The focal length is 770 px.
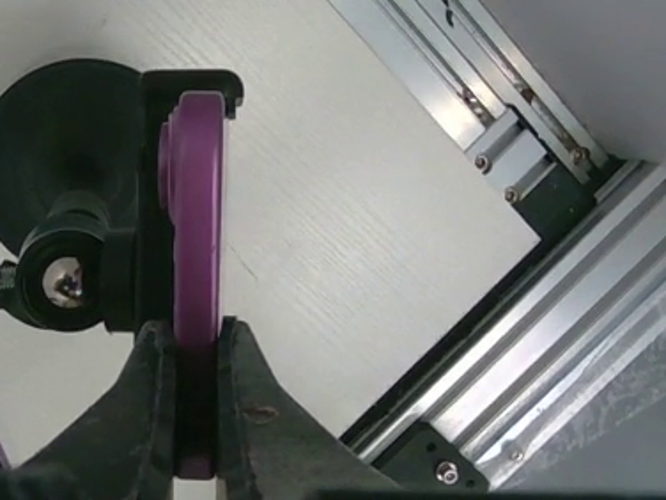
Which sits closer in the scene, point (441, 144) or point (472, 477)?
point (441, 144)

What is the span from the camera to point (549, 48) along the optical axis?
47.8 centimetres

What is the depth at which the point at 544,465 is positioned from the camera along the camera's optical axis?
0.54 meters

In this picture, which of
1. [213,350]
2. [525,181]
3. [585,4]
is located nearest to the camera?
[213,350]

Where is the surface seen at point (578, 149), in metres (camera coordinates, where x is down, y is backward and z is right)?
(-0.065, -0.523, 0.154)

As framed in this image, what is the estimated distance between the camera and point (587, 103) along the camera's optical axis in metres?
0.50

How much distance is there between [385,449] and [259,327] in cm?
11.9

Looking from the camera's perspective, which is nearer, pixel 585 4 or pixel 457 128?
pixel 585 4

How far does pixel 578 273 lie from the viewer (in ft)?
1.68

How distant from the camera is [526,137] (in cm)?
50.5

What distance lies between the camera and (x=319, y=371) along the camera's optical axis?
1.561 feet

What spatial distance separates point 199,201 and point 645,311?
1.544 feet

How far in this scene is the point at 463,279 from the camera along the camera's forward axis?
48.8 cm

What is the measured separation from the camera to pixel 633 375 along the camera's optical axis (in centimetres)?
53.9

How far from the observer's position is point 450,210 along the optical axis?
1.560 feet

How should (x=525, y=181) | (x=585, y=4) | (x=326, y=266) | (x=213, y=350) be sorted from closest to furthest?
(x=213, y=350) < (x=585, y=4) < (x=326, y=266) < (x=525, y=181)

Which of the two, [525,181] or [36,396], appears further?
[525,181]

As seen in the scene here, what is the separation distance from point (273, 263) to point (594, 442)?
0.25 m

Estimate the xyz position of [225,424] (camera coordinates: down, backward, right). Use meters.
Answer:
(0.021, -0.092, -0.013)

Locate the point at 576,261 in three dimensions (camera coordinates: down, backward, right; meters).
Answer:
(0.007, -0.510, 0.149)

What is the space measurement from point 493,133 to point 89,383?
0.29m

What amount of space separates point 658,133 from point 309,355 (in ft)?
0.79

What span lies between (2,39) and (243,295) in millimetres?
197
